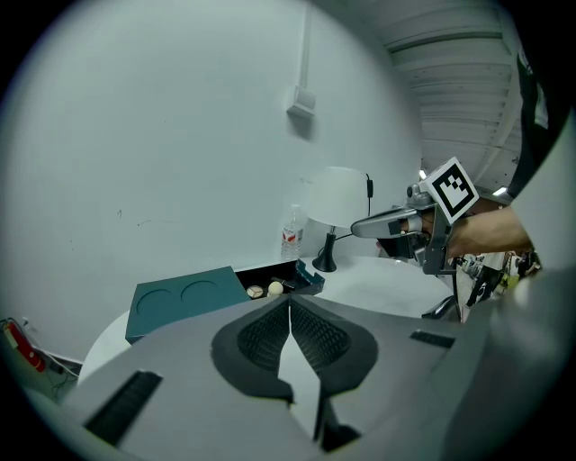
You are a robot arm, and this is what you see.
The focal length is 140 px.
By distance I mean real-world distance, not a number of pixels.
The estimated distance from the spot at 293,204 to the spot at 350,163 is 372 millimeters.
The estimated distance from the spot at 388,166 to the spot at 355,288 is 865 millimeters.
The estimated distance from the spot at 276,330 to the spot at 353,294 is 378 millimeters.
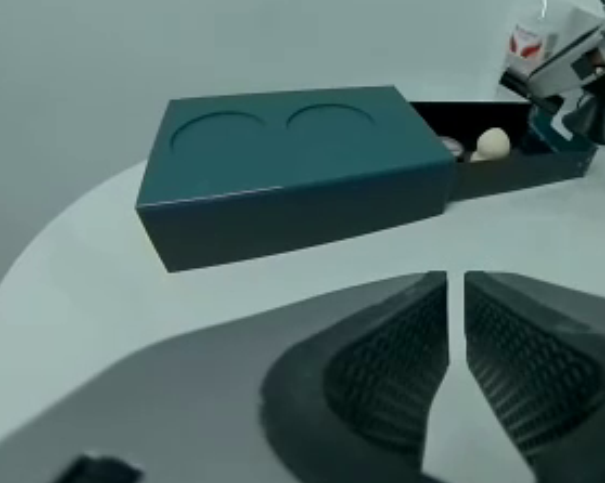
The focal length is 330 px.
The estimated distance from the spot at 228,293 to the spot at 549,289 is 229 millimeters.
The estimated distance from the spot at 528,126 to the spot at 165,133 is 454 millimeters.
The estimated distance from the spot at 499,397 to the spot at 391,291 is 49 millimeters.
